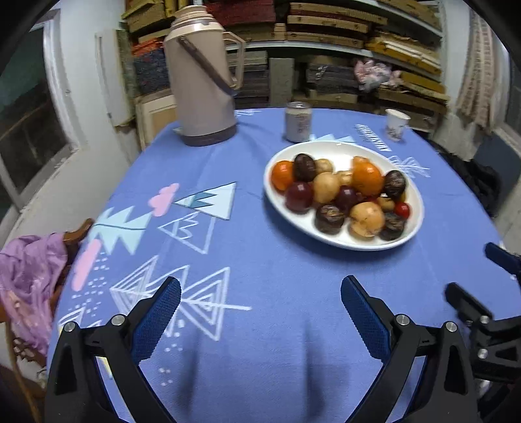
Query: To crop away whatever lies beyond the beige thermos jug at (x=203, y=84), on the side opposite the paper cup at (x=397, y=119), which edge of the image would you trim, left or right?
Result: left
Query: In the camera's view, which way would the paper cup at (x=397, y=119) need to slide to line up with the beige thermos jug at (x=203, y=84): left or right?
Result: left
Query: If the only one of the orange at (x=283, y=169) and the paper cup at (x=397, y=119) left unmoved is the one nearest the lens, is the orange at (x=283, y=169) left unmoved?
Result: yes
